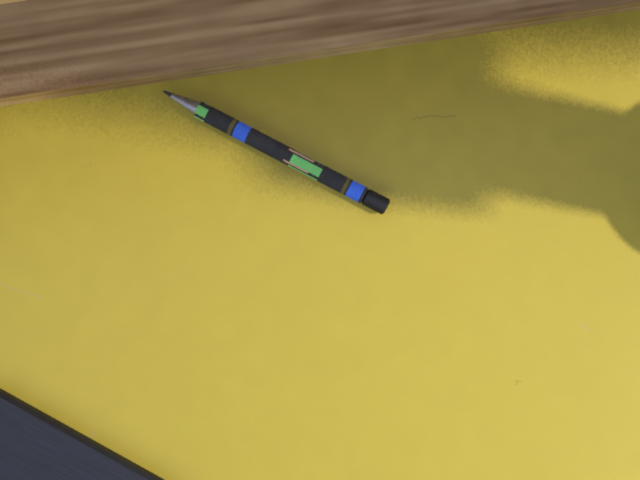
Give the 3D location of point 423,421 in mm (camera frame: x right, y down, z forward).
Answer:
(51, 90, 542)

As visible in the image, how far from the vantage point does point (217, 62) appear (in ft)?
1.760

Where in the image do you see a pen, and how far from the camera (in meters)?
[283, 153], 0.542 meters

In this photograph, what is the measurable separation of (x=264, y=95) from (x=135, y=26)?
72 mm

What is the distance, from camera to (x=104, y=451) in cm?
53.0

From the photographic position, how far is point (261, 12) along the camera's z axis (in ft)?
1.766

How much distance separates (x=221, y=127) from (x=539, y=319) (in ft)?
0.610

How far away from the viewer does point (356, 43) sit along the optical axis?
1.763 feet

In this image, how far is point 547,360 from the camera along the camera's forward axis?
54.4 centimetres

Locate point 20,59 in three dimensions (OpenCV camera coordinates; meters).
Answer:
(-0.147, -0.089, 0.536)

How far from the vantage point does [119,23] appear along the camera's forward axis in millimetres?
538

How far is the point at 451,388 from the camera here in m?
0.543

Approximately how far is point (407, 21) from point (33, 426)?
27.0cm

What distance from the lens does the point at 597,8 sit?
1.775 feet

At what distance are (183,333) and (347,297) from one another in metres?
0.084
